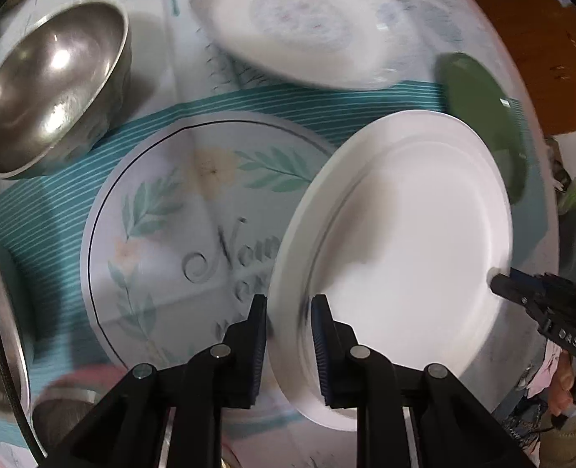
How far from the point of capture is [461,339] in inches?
6.89

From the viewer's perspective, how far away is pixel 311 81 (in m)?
0.152

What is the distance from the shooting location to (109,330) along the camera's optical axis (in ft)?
0.417

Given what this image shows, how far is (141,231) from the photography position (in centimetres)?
13.4

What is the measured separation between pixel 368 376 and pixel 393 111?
7.57 inches

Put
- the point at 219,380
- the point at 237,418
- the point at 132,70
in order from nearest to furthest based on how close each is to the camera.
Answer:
the point at 219,380 → the point at 132,70 → the point at 237,418

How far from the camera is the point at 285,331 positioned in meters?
0.118

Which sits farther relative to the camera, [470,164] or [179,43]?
[470,164]

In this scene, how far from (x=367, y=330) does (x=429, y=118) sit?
14.9cm

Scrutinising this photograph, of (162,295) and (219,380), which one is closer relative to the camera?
(219,380)

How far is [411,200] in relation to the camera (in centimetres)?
15.9

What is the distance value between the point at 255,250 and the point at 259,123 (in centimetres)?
8.0

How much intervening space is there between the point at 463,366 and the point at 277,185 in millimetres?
227

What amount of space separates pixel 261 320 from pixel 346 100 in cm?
15.9

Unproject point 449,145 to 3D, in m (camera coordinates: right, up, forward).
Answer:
(0.119, 0.066, 0.154)

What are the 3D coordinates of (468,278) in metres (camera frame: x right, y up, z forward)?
(0.155, -0.037, 0.179)

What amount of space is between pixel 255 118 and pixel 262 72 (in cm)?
3.8

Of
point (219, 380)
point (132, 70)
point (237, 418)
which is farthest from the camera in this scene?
point (237, 418)

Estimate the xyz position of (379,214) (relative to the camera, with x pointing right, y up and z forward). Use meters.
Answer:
(0.057, 0.012, 0.153)

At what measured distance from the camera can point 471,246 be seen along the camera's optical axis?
17.9 cm

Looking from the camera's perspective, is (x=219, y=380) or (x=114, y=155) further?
(x=114, y=155)

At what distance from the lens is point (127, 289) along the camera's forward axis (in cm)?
13.2

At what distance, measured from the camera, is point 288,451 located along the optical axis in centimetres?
15.9
